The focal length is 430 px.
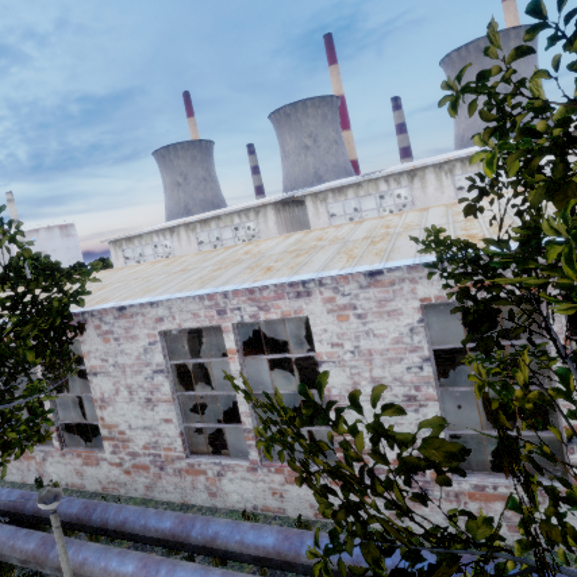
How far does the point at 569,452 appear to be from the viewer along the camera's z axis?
24.9 feet

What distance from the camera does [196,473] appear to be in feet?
33.7

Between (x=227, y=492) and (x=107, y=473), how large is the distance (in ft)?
12.1

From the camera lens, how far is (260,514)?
9835 millimetres

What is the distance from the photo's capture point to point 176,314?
959 centimetres

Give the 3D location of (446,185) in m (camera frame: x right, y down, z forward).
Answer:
(9.56, -6.43, 27.91)

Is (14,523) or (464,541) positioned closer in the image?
(464,541)

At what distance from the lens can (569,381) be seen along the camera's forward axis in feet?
9.26

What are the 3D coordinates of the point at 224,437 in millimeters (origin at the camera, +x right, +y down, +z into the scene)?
(-2043, 4547, 13478)

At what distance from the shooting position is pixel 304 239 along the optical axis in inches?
497

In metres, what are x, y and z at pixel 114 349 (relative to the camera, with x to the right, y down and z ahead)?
(-4.39, 1.52, 10.44)

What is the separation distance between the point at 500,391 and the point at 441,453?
121 cm

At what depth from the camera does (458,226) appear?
31.1 feet

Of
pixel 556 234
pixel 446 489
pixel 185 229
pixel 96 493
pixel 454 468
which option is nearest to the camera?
pixel 556 234

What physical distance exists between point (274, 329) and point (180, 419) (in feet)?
29.4

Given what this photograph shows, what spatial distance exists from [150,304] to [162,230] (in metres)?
27.3

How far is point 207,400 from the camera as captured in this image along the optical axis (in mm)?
13511

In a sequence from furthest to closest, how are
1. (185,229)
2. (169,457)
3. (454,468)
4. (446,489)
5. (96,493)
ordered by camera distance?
(185,229), (96,493), (169,457), (446,489), (454,468)

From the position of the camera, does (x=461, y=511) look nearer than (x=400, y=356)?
Yes

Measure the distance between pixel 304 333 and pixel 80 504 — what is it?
1408 cm

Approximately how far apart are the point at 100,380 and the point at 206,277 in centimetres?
384

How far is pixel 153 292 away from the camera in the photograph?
34.0 ft
